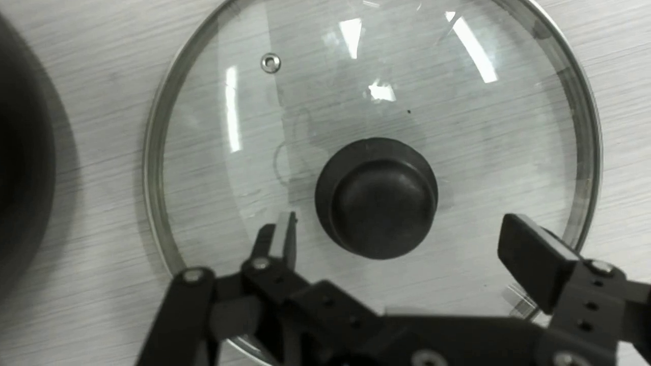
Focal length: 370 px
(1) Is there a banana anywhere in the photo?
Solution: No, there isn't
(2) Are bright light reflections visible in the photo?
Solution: Yes, bright reflections show on the glass surface.
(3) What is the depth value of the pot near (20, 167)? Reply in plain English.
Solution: Depth: 0.178 m.
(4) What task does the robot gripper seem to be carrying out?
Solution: Handling a cookware lid
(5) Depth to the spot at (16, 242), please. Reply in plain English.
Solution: I'd estimate 0.188 m.
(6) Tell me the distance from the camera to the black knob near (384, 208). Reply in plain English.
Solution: I'd say 0.174 m.
